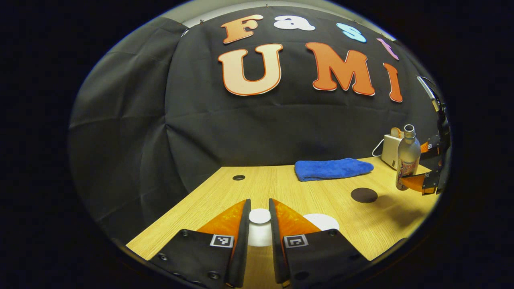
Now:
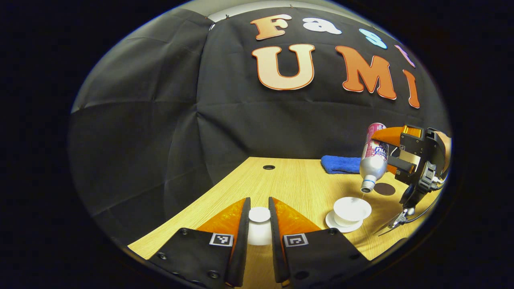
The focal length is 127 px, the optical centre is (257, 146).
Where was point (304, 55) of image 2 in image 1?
[271, 56]
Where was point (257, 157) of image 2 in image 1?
[229, 167]
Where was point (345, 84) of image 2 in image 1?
[315, 84]
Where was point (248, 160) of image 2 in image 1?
[220, 171]
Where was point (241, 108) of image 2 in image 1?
[207, 118]
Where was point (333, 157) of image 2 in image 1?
[307, 163]
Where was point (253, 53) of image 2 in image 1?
[219, 58]
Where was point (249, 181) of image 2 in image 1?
[215, 194]
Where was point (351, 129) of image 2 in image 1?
[326, 131]
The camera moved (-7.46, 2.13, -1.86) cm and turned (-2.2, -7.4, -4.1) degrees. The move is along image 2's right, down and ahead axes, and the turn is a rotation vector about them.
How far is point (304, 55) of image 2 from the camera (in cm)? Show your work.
Match in image 1: (271, 56)
Lens distortion: too large to triangulate
Depth by eye ≈ 43.0 cm
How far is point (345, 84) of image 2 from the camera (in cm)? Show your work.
Match in image 1: (315, 84)
Lens distortion: too large to triangulate
Depth by eye ≈ 41.6 cm
